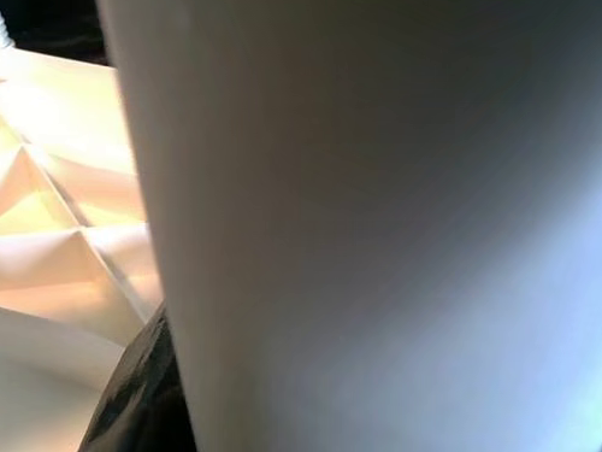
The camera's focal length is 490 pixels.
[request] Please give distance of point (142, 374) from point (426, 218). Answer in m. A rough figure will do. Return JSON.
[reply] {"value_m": 0.04}
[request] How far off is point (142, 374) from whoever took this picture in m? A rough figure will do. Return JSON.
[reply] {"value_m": 0.07}
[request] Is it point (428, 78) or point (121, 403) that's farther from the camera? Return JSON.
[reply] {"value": "point (121, 403)"}
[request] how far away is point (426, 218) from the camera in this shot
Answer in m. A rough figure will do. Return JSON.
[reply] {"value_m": 0.05}
